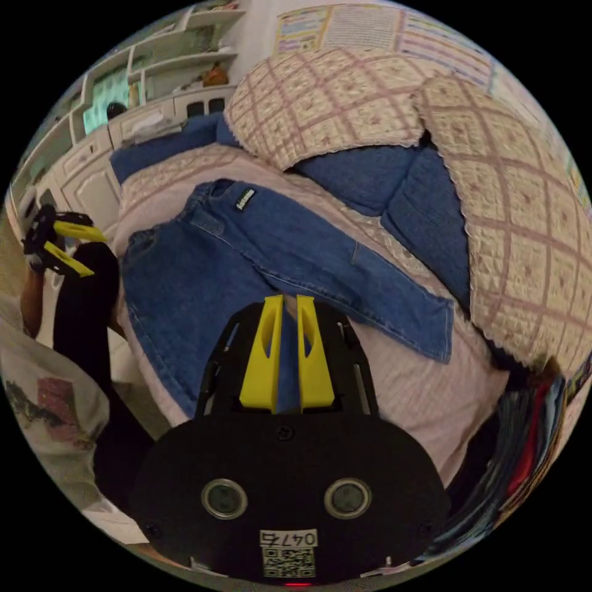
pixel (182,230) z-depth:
32.2 centimetres
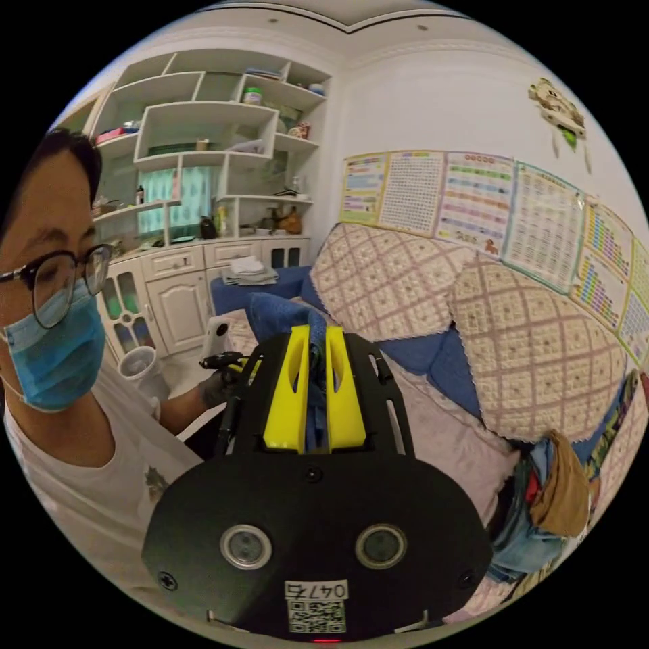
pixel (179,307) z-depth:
125.4 centimetres
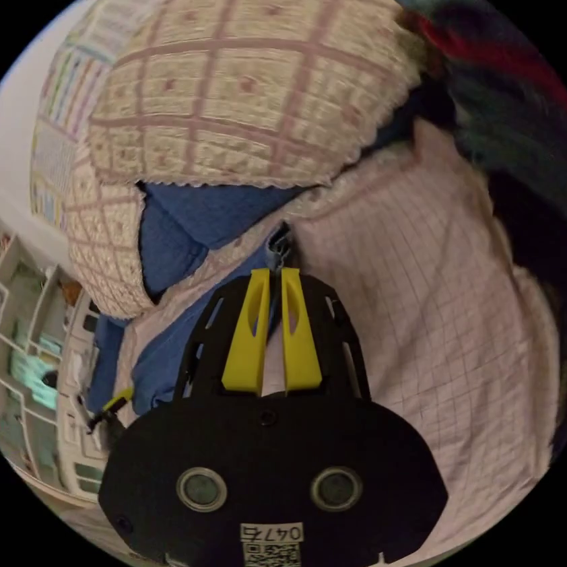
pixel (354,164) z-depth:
31.1 centimetres
